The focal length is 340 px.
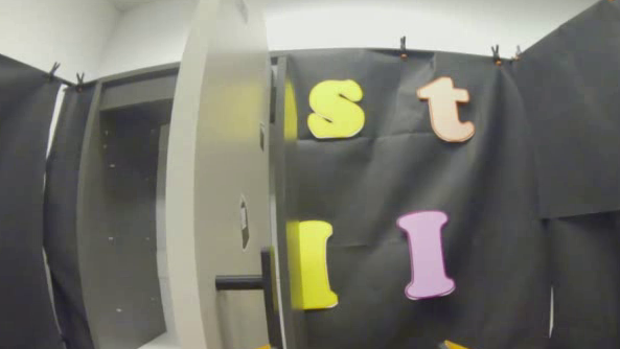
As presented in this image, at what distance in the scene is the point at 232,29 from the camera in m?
0.214

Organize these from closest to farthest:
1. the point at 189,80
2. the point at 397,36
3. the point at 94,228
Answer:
the point at 189,80, the point at 94,228, the point at 397,36

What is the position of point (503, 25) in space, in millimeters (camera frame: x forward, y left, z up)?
(1065, -728, 713)

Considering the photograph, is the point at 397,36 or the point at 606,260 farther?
the point at 397,36

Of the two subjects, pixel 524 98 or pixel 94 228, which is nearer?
pixel 94 228

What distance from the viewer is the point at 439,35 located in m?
1.016

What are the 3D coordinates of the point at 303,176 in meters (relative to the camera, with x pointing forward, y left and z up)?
(0.878, 0.017, -0.004)

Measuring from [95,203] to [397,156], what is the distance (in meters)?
0.719

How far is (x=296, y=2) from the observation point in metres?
1.199

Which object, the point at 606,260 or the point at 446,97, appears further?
the point at 446,97

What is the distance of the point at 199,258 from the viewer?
142 mm

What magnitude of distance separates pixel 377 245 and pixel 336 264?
4.77 inches

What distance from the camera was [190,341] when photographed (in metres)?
0.129

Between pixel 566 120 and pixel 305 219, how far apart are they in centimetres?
78.1

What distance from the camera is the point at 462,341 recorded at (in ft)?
2.372

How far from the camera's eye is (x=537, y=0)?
3.687 ft

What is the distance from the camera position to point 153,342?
53.7 cm

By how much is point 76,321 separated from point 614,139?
5.366 feet

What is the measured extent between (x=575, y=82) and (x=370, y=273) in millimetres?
828

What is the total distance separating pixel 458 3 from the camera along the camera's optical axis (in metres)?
1.118

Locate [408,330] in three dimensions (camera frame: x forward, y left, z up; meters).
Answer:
(0.749, -0.246, -0.452)

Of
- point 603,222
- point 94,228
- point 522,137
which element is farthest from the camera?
point 522,137

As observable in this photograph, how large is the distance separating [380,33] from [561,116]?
652mm
